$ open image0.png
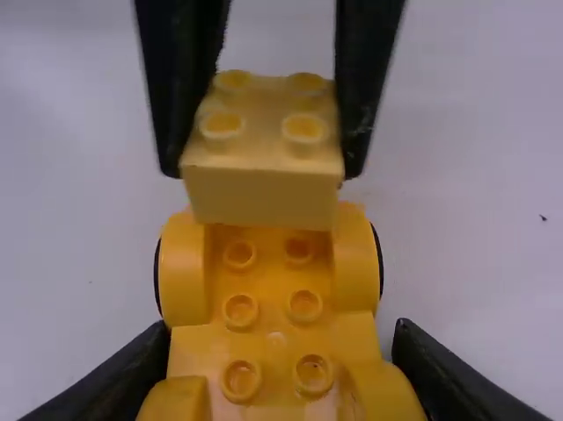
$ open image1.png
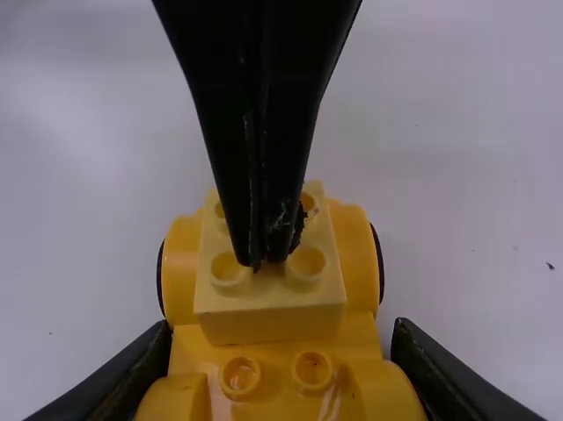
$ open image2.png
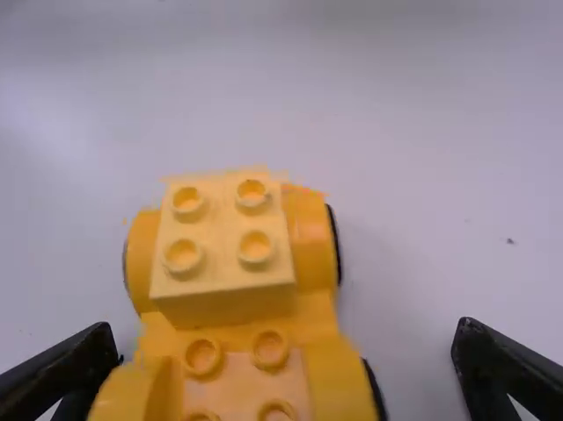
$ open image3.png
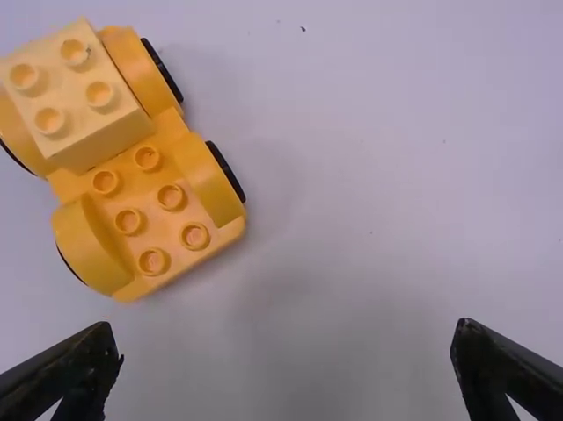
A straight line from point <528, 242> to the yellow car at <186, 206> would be 5.4 inches long.
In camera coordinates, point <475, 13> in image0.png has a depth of 9.2 inches.
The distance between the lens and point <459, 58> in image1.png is 8.4 inches.
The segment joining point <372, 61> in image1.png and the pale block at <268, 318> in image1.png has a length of 7.6 inches.
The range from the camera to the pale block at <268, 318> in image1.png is 3.0 inches.
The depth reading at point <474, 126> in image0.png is 6.4 inches.
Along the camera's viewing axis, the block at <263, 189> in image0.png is 2.8 inches out.
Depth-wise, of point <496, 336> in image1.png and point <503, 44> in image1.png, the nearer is point <496, 336> in image1.png.
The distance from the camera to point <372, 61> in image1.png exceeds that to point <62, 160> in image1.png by 2.0 inches.
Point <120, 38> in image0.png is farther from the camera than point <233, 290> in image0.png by 5.2 inches.
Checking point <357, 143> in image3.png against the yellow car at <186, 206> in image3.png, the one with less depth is the yellow car at <186, 206> in image3.png.
